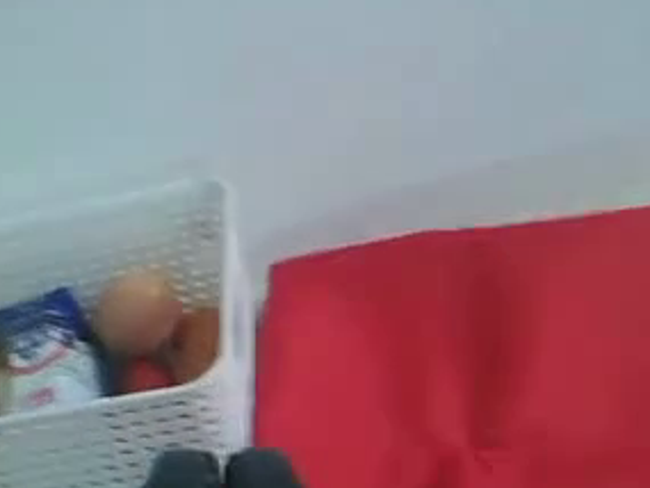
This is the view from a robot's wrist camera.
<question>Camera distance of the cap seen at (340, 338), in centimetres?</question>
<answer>cap not found</answer>
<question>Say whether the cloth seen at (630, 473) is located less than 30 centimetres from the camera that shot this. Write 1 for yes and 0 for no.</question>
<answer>0</answer>
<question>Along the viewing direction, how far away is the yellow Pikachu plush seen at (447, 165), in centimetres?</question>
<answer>not visible</answer>
